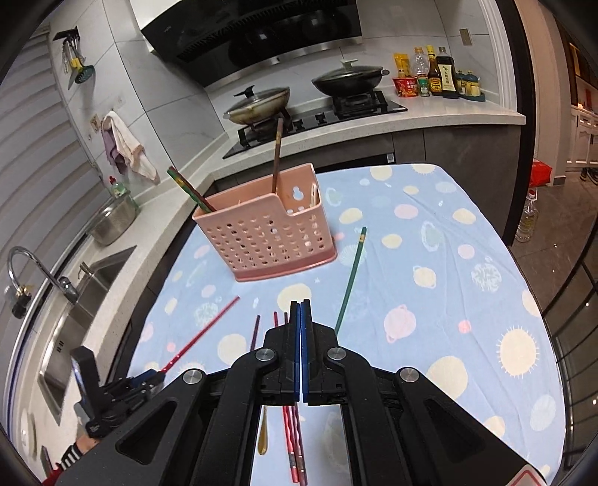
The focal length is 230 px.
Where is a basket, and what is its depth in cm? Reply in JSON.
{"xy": [266, 235], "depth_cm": 32.5}
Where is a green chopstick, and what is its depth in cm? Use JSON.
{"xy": [362, 237], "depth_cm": 38.1}
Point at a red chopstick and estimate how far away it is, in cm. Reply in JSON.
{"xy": [179, 355], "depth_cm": 31.5}
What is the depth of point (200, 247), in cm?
52.3
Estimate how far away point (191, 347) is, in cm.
32.2
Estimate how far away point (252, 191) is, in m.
0.345
